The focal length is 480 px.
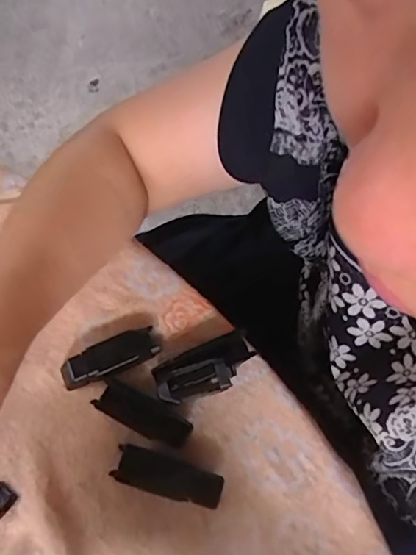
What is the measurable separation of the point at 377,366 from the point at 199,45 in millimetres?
1540

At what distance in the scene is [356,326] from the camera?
0.322 meters

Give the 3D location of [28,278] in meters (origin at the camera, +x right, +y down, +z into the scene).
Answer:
(-0.102, 0.001, 0.274)

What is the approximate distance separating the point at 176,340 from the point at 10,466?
13.4cm

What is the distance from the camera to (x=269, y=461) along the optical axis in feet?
0.985

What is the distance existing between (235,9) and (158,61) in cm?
37.1

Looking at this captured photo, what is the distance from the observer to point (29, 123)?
1369 mm

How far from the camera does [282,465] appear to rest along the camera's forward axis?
0.299 m

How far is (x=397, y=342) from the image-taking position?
0.316 metres

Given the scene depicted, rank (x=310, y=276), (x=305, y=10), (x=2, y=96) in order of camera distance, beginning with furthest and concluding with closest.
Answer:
(x=2, y=96) → (x=310, y=276) → (x=305, y=10)

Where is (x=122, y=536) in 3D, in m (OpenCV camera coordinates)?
(-0.051, 0.155, 0.286)

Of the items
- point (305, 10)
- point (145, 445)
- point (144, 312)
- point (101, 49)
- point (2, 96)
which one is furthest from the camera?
point (101, 49)

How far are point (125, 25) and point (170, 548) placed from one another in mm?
1614

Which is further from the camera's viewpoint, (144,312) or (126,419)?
(144,312)

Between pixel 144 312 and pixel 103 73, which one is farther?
pixel 103 73

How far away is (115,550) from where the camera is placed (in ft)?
0.930

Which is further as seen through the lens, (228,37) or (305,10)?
(228,37)

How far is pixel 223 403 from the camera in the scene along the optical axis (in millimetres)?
317

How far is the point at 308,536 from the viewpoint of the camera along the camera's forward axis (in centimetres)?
28.2

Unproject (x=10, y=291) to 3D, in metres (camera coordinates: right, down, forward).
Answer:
(-0.109, 0.008, 0.266)

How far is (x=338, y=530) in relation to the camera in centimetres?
28.2

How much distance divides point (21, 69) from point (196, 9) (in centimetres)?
62.8

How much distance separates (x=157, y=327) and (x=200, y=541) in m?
0.138
